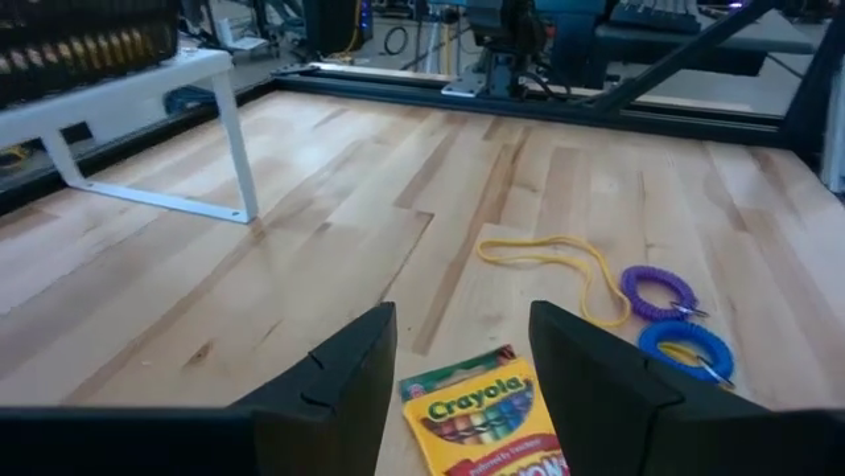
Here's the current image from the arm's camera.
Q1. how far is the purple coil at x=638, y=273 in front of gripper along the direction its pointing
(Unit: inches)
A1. 7.1 in from the fingertips.

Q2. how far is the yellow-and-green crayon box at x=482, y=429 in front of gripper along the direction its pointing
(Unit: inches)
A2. 2.6 in from the fingertips.

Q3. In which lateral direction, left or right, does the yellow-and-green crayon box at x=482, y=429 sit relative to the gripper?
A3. Right, I think.

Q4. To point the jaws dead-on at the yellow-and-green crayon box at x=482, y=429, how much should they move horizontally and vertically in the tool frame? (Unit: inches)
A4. Go 0.7 in right and 3.9 in down.

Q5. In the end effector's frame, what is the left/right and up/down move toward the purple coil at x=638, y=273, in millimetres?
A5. Move the gripper 140 mm right and 69 mm down.

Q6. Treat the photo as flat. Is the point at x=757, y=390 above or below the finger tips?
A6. The point at x=757, y=390 appears below the finger tips in the photo.

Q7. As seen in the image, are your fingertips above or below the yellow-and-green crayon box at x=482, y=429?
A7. The fingertips appear above the yellow-and-green crayon box at x=482, y=429 in the image.

